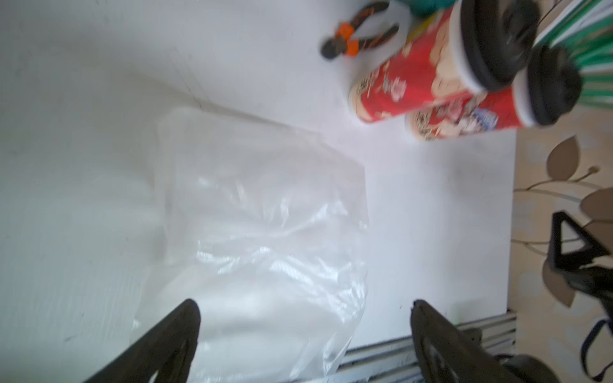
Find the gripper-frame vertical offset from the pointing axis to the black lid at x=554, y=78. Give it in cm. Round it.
You'd move 9 centimetres up.
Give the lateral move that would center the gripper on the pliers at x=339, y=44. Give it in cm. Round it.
From here, 5 centimetres right.
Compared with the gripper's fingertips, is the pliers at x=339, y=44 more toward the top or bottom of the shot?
The pliers at x=339, y=44 is closer to the top edge than the gripper's fingertips.
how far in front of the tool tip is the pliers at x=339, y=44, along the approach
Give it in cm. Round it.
29 centimetres.
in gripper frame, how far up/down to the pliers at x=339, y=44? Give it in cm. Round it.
The gripper should go 12 centimetres up.
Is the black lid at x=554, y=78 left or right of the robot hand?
For the black lid at x=554, y=78, it's right.
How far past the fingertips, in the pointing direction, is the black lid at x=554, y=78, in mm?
190 millimetres from the fingertips.
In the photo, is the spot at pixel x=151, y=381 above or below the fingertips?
The spot at pixel x=151, y=381 appears below the fingertips in the photo.
